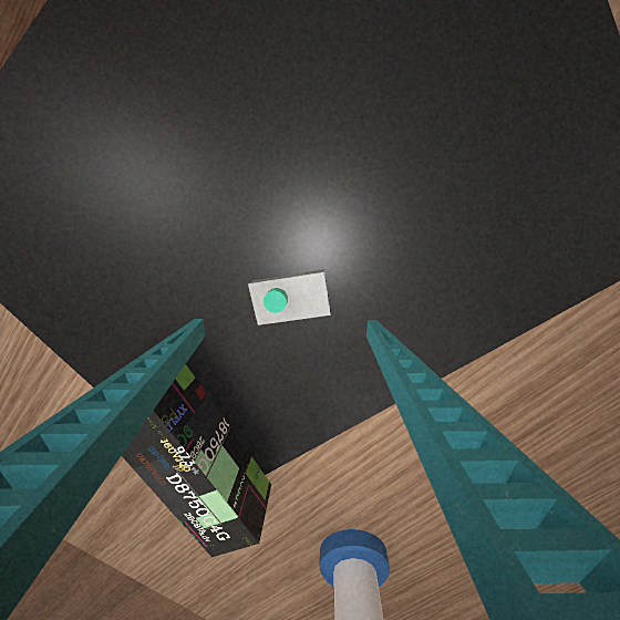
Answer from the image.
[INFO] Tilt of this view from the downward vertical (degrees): 18
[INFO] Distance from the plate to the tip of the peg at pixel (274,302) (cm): 1.1
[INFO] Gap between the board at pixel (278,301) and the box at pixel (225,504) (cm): 9.8
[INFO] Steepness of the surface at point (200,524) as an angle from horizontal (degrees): 0
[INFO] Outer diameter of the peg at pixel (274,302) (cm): 1.9
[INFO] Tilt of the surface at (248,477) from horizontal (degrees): 90
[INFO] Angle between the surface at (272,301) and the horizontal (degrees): 0
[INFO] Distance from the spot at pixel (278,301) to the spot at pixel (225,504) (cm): 19.8
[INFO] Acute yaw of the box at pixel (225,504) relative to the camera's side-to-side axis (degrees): 63
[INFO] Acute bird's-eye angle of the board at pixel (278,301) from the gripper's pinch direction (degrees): 10
